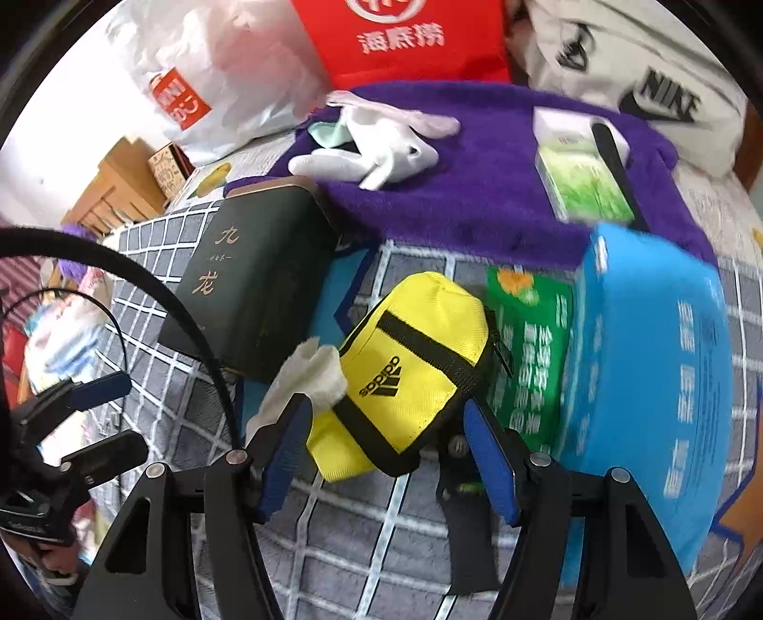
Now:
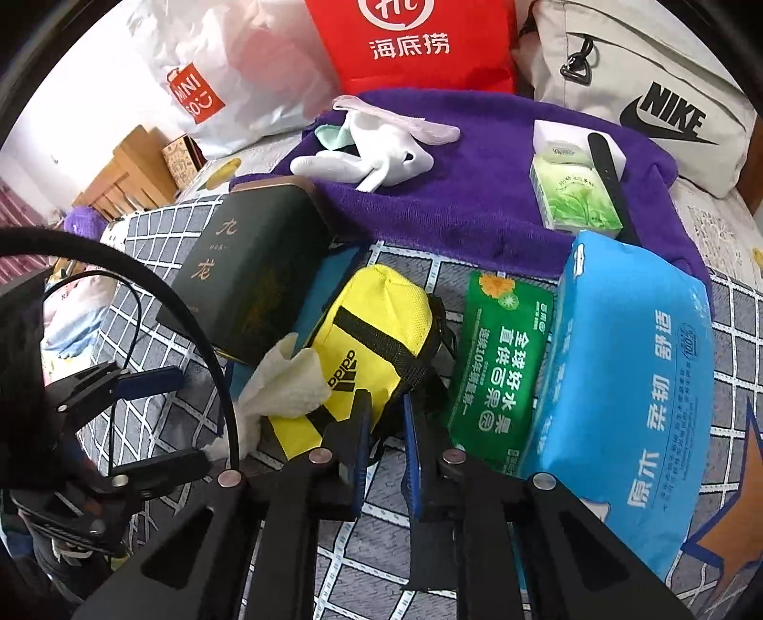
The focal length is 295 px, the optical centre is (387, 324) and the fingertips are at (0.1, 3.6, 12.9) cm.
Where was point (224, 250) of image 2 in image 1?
[227, 260]
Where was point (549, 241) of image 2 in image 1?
[565, 233]
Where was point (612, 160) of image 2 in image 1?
[616, 148]
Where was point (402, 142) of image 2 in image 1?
[403, 136]
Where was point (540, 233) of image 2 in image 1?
[556, 226]
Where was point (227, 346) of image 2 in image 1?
[240, 361]
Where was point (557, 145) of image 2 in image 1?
[561, 134]
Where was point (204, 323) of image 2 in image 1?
[214, 338]
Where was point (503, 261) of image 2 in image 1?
[519, 255]
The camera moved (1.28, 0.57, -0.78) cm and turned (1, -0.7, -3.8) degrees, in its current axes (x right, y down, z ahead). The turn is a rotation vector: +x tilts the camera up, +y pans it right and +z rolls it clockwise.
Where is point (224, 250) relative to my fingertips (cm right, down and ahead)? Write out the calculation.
Match in image 1: (227, 260)
Lens distortion: too large to triangulate
Depth ≈ 15.5 cm
Right of the camera ≈ -9.9 cm
Down from the camera ≈ -4.5 cm
From the fingertips = (right, down, depth) - fingertips = (-9.9, -4.5, 15.5) - (0.1, 3.6, 12.9) = (-10.0, -8.1, 2.6) cm
Between the fingers? no
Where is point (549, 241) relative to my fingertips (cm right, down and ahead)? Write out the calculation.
Match in image 1: (565, 233)
Lens distortion: too large to triangulate
Depth ≈ 13.9 cm
Right of the camera ≈ 8.9 cm
Down from the camera ≈ -4.6 cm
From the fingertips = (right, down, depth) - fingertips = (8.9, -4.6, 13.9) - (0.1, 3.6, 12.9) = (8.8, -8.2, 1.0) cm
Between the fingers? no
